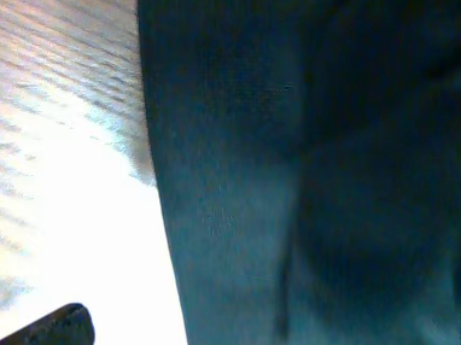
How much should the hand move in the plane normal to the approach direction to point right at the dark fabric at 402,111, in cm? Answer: right by 4.0 / up by 3.8
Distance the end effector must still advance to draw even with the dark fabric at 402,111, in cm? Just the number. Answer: 5.1
